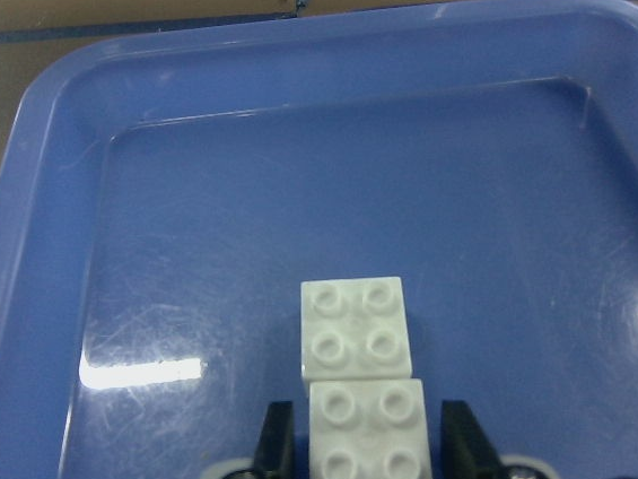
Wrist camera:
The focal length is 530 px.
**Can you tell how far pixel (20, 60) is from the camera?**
27.4 cm

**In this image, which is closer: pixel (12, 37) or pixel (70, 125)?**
Pixel (70, 125)

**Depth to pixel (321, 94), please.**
23.8 cm

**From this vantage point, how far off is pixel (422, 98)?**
24.0 cm

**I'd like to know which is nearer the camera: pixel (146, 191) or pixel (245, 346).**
Pixel (245, 346)

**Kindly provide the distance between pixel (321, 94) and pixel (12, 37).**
17.8 cm

